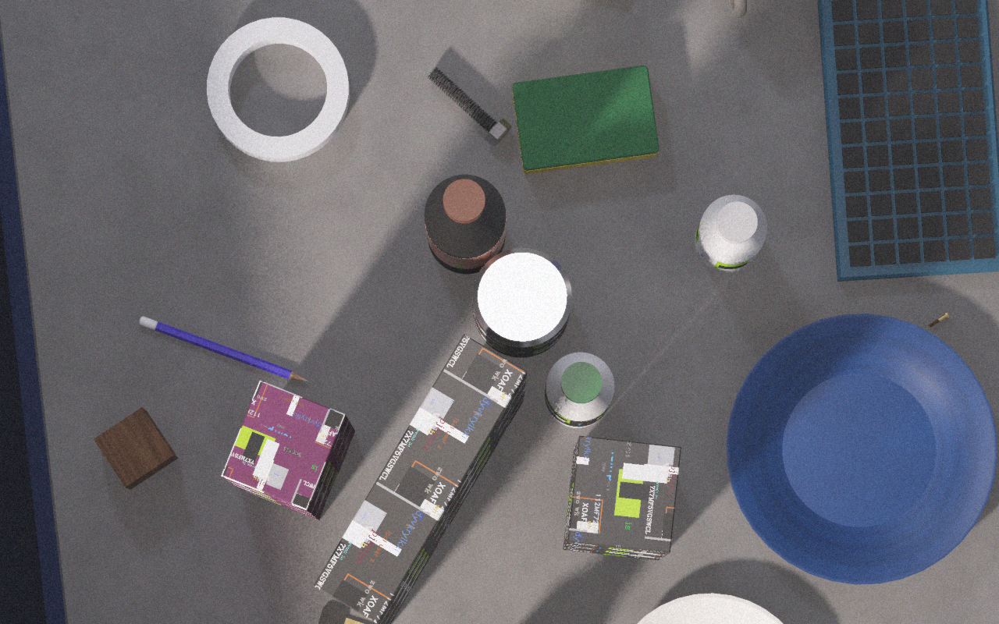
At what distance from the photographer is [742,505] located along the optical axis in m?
2.963

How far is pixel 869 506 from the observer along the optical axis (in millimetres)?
2984

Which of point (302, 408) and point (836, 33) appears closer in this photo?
point (302, 408)

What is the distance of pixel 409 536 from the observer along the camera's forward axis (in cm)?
268.1

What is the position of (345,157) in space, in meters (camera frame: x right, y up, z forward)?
(-0.119, 0.119, 3.011)

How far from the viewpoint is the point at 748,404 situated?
2.975 m

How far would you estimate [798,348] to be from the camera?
9.774 feet

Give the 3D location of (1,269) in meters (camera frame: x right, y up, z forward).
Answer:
(-0.481, 0.041, 3.783)

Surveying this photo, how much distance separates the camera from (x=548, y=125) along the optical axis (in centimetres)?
298.5

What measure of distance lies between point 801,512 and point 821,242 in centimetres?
20.9

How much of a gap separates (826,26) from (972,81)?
0.119m

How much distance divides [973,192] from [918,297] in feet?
0.299

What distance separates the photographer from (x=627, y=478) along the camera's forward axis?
2786mm

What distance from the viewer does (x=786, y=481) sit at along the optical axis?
9.791 feet

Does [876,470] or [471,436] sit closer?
[471,436]

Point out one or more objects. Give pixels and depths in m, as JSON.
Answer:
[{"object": "block", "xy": [135, 448], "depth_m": 2.947}, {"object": "pencil", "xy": [219, 349], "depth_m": 2.991}]

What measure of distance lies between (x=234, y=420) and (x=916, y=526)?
52.7cm
